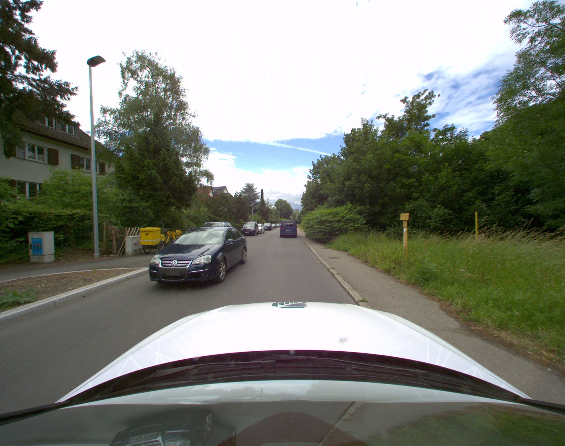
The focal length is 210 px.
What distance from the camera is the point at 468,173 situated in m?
13.1

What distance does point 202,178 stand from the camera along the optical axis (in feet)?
72.5

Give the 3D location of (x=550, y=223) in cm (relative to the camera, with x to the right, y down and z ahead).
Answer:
(1009, 5, 807)

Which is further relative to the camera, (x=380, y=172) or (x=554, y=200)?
(x=380, y=172)

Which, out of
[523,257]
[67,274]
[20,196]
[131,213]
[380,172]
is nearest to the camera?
[523,257]

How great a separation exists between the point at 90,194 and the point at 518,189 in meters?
21.3

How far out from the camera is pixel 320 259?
338 inches

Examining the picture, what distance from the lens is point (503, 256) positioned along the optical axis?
15.2ft

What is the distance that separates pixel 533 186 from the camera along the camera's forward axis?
9.65 metres

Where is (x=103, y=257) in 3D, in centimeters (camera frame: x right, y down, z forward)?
(-784, 151, 906)

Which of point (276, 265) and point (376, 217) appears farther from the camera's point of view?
point (376, 217)

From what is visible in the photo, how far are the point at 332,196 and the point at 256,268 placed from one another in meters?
17.5

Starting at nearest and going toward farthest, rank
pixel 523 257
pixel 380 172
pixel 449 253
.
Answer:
pixel 523 257 → pixel 449 253 → pixel 380 172

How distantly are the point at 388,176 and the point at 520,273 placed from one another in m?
13.9

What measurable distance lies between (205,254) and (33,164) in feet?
68.9

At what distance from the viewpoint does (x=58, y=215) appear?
850cm

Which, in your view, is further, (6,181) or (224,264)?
(6,181)

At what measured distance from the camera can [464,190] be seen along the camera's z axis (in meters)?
12.9

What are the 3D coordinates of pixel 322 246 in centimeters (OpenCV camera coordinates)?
(219, 151, 1299)

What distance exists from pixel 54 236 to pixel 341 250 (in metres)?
12.2

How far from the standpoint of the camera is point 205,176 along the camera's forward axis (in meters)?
20.6

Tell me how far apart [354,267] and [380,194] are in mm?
14592

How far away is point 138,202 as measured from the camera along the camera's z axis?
12.1 meters
